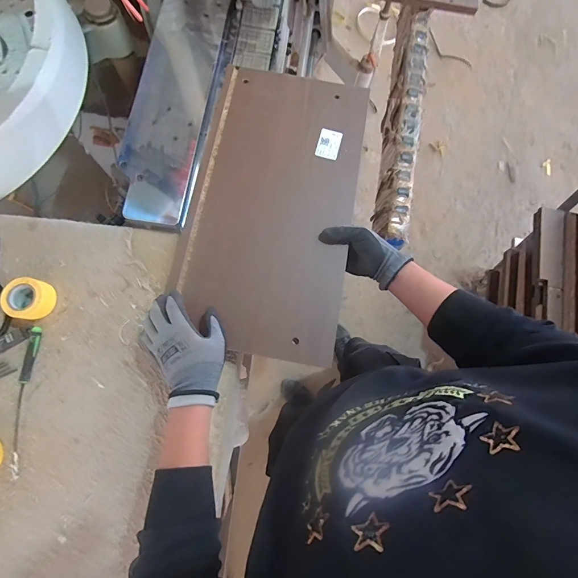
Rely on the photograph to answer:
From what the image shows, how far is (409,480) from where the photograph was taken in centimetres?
24.4

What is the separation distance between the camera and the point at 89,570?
1.591 feet

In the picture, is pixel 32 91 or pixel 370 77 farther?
pixel 370 77

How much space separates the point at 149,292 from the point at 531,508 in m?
0.55

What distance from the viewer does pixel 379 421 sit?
34.9cm

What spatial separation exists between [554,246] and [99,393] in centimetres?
128.0

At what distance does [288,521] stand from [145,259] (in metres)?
0.46

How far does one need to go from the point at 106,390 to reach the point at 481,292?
1.60m

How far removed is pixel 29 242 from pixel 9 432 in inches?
12.40

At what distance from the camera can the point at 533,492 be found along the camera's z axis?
0.601ft

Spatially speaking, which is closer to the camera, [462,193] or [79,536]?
[79,536]

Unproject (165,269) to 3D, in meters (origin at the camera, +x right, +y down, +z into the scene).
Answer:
(-0.220, -0.035, 0.574)

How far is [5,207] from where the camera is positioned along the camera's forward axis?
1.47 meters

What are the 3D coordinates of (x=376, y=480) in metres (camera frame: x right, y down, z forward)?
(0.071, 0.154, 0.261)

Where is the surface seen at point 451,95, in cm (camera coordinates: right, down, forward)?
(97.1, -115.4, 193.0)

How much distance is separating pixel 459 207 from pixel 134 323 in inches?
68.59

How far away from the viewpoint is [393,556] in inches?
7.60

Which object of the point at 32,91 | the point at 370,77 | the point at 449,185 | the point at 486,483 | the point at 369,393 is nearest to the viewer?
the point at 486,483

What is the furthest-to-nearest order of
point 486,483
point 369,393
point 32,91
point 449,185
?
point 449,185 → point 32,91 → point 369,393 → point 486,483

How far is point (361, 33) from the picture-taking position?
189.3 centimetres

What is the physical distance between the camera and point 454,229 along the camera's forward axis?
1703mm

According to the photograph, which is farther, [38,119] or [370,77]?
[370,77]

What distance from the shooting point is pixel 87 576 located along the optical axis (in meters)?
0.48
